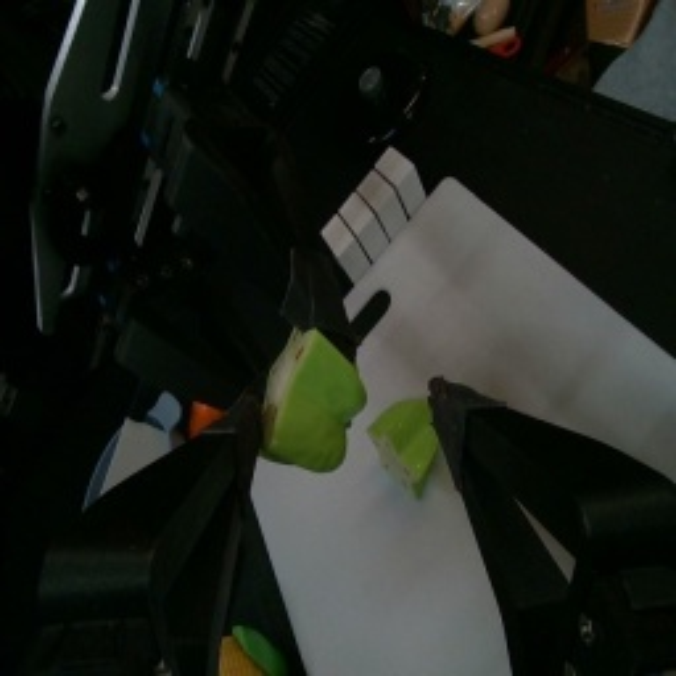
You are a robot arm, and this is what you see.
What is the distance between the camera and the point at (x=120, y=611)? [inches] 2.7 in
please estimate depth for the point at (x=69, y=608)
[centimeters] 6.8 cm
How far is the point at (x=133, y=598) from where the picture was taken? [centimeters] 6.8 cm
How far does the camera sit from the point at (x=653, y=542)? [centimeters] 7.2 cm
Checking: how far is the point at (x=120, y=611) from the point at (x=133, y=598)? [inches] 0.1 in
